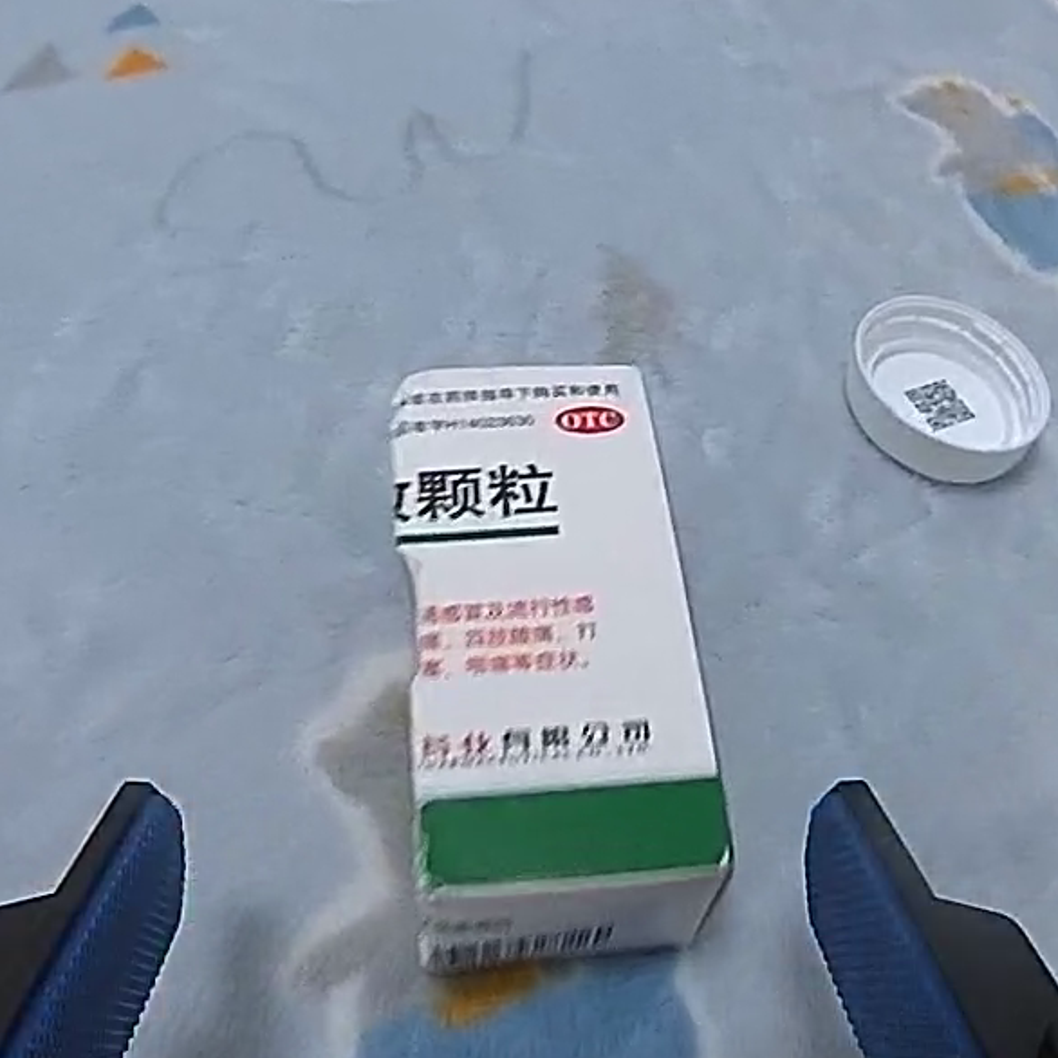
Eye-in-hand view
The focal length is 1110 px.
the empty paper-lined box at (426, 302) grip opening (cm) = Can't see any empty paper-lined box
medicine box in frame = True
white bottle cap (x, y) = (950, 412)
